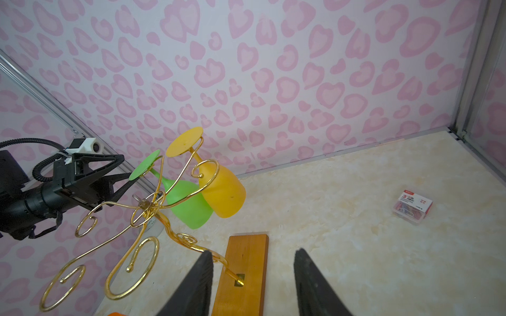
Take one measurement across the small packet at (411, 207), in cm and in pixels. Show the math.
True size ≈ 5.6 cm
Opposite edges: (406, 218), (418, 194)
Size in the image = √((418 - 406)² + (218 - 194)²) = 27 px
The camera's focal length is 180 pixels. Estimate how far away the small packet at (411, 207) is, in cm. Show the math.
Depth = focal length · true size / size in the image = 180 · 5.6 / 27 = 37.3 cm
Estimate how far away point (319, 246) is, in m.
0.424
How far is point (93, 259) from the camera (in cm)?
67.8
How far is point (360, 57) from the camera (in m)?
0.431
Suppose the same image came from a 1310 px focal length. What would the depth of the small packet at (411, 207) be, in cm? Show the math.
Depth = focal length · true size / size in the image = 1310 · 5.6 / 27 = 271.7 cm
